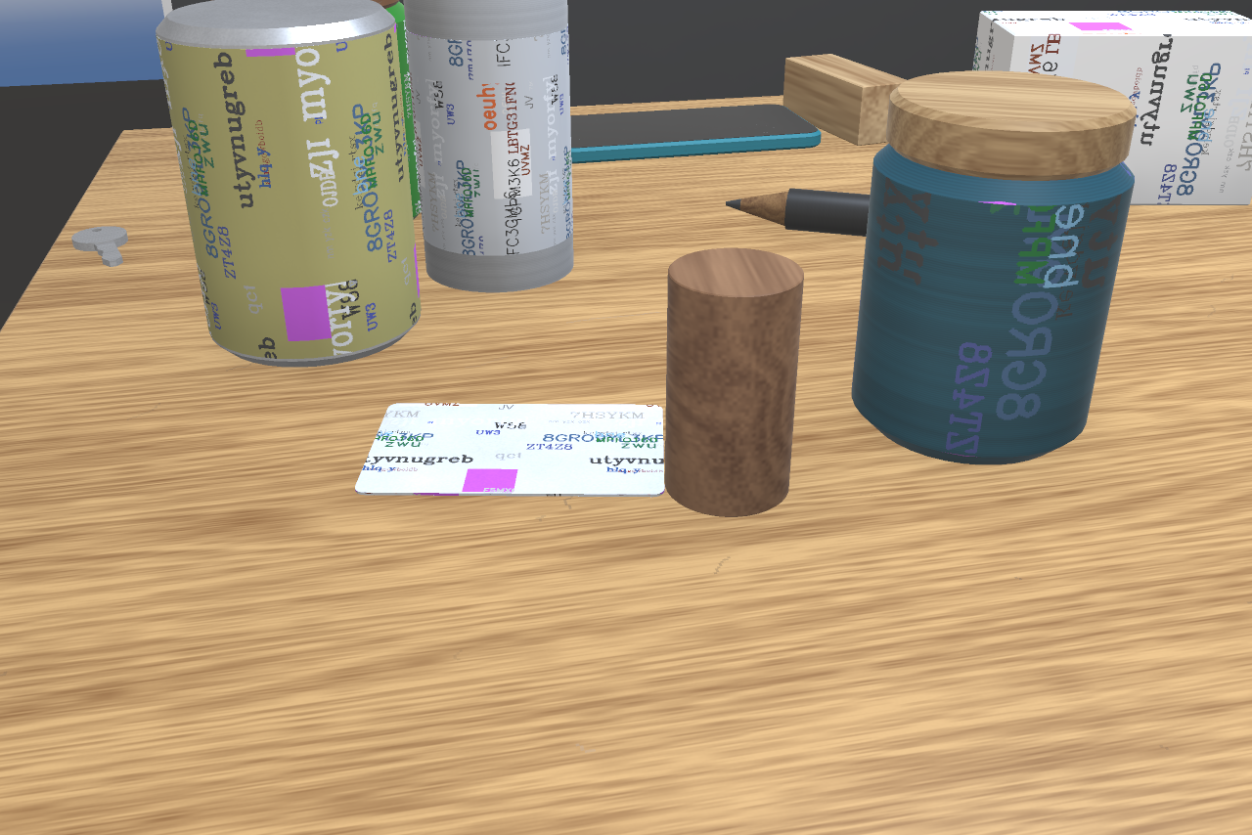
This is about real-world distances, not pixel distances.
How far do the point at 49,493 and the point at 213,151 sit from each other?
0.114m

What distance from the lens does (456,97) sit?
43.0cm

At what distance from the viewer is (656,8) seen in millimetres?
1071

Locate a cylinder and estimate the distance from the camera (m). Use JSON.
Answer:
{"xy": [731, 379], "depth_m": 0.302}

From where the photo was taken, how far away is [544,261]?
1.526 ft

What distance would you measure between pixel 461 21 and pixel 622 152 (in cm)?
21.2

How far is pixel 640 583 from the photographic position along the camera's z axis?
0.295 metres

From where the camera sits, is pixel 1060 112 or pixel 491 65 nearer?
pixel 1060 112

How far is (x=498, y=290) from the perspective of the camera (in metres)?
0.463

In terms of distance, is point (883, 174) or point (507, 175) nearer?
point (883, 174)

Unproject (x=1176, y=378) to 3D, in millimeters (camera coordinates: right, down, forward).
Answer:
(181, -13, 395)

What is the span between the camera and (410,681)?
26.2 cm

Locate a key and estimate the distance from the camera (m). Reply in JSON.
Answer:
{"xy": [102, 242], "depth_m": 0.505}

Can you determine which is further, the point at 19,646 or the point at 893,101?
the point at 893,101

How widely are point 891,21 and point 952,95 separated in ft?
2.829

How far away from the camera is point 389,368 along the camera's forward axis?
1.324ft

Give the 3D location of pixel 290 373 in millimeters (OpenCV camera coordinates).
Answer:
(-112, -14, 400)

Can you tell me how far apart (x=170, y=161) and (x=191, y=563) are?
1.269 ft

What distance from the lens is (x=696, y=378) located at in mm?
305
